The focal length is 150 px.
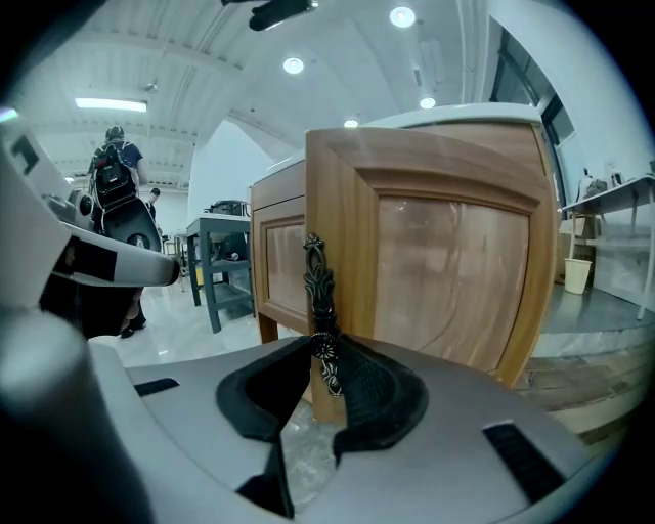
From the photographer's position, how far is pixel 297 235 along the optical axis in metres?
0.300

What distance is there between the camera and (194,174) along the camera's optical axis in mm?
2081

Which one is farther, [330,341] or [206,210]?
[206,210]

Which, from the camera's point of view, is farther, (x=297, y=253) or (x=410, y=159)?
(x=297, y=253)

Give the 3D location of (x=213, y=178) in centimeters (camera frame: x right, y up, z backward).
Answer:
(-217.6, 155.2, -243.7)

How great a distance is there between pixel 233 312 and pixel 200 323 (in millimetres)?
279

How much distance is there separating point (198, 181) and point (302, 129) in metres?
3.656

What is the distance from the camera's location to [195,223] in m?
0.830

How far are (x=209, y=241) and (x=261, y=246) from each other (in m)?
0.706

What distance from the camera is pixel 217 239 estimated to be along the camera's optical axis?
3.495ft

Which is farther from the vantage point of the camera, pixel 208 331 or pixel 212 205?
pixel 212 205

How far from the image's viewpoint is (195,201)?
2181 millimetres

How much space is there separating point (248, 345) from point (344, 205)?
3.111 feet

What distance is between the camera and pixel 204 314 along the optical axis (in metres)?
1.055

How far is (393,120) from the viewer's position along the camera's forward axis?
164 millimetres

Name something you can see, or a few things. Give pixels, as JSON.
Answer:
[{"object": "cabinet door", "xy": [450, 255]}]

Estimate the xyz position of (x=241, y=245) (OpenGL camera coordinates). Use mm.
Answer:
(-1445, 226, -2466)

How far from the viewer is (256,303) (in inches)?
16.13
